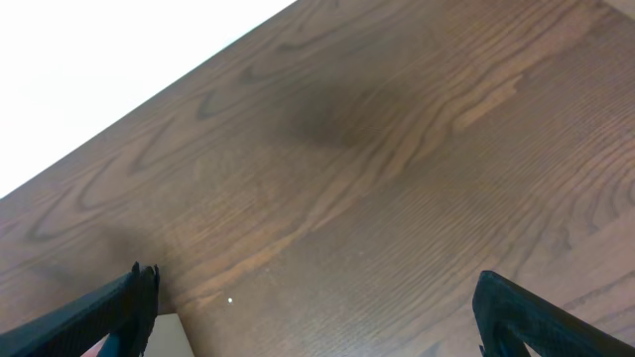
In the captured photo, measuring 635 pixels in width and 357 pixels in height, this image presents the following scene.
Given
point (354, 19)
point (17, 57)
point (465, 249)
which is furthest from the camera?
point (354, 19)

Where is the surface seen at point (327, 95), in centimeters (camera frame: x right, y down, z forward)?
(2.0, -12.1, 47.8)

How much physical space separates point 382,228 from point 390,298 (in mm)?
83

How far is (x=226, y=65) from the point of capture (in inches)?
21.12

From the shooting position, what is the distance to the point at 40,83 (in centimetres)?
44.4

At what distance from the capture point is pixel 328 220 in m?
0.42

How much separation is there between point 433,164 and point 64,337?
40.7cm

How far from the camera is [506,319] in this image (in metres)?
0.08

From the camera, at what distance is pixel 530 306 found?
7.3 centimetres

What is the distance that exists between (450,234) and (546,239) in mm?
102

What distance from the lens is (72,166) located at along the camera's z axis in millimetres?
535

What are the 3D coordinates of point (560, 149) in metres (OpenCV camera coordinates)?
(0.298, -0.034, 0.387)

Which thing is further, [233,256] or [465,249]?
[233,256]

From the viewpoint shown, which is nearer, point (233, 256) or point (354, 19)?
point (233, 256)

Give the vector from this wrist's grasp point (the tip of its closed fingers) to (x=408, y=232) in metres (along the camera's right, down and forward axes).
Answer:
(0.114, 0.033, 0.298)

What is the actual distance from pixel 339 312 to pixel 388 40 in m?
0.39

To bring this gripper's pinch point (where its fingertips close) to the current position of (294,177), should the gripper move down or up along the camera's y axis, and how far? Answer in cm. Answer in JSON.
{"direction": "up", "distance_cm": 3.5}

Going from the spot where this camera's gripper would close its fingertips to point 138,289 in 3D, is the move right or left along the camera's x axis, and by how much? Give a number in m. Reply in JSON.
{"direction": "left", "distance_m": 0.047}

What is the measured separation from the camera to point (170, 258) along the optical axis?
0.45 m

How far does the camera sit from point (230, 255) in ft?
1.41

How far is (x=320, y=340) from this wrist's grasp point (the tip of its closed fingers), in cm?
32.0

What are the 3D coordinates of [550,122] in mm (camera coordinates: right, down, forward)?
(295, -69, 400)

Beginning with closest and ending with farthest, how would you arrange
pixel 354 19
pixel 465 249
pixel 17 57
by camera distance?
pixel 465 249 < pixel 17 57 < pixel 354 19

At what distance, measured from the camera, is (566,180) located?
1.230ft

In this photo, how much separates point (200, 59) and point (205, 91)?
0.211 ft

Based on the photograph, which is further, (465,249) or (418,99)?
(418,99)

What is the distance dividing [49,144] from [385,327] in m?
0.58
